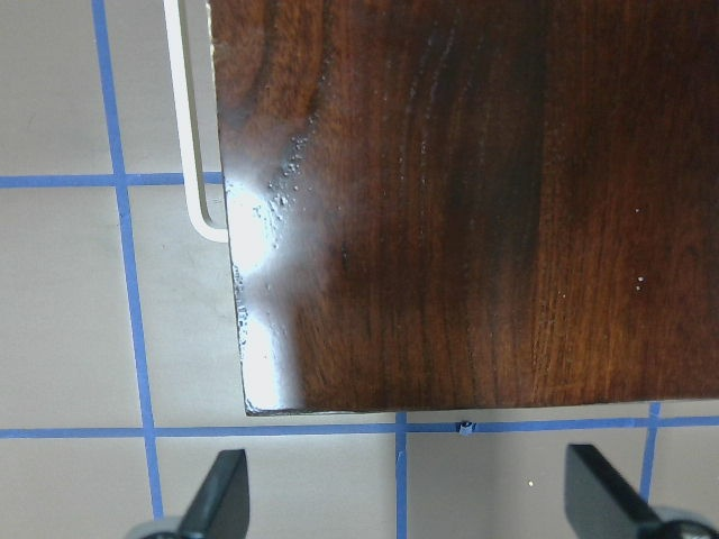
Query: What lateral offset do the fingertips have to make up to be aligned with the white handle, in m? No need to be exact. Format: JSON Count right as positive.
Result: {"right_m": -0.11}
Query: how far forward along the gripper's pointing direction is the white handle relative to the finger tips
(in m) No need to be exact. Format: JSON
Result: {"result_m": 0.13}
